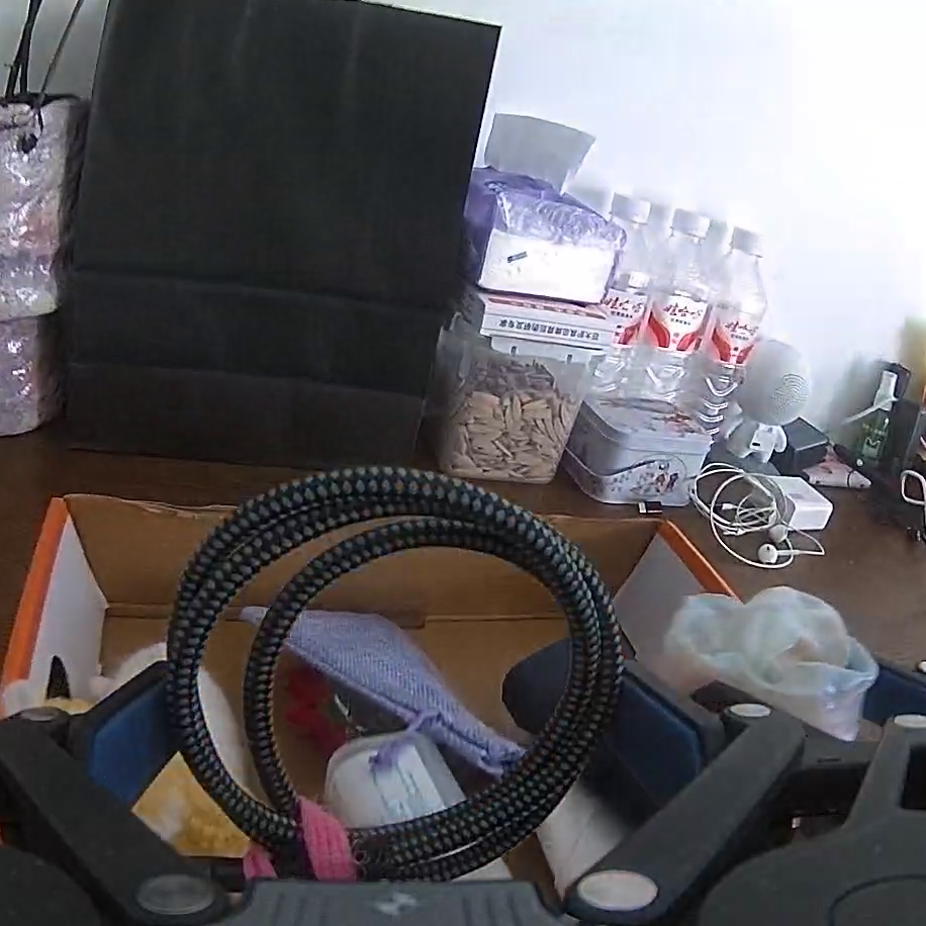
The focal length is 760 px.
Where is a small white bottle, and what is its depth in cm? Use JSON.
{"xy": [394, 784], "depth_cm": 23.5}
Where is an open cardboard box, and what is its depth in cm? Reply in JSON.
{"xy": [455, 572], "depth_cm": 40.8}
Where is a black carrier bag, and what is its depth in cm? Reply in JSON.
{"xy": [273, 218], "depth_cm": 46.6}
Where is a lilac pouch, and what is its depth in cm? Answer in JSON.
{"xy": [394, 673], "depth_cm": 30.9}
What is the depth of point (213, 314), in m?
0.490
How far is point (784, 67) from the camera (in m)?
0.551
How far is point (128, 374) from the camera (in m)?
0.499
